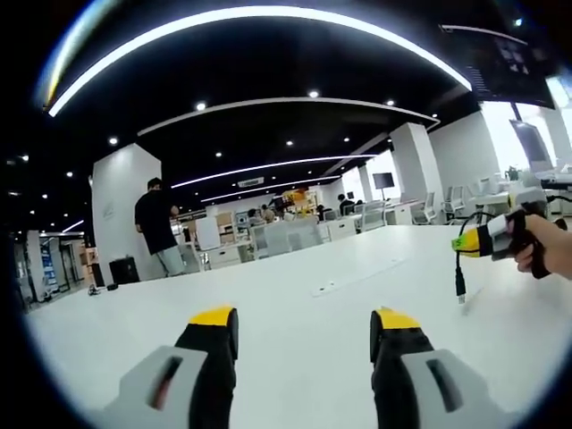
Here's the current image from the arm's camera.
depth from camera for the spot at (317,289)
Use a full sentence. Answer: The spot at (317,289) appears at a camera distance of 0.44 meters.
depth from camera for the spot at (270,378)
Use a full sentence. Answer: The spot at (270,378) appears at a camera distance of 0.17 meters.
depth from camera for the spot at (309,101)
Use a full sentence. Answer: The spot at (309,101) appears at a camera distance of 2.69 meters.
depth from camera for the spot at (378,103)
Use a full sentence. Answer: The spot at (378,103) appears at a camera distance of 2.95 meters.
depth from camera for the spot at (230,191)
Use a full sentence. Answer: The spot at (230,191) appears at a camera distance of 5.12 meters.
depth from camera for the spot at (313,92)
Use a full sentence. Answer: The spot at (313,92) appears at a camera distance of 2.22 meters.
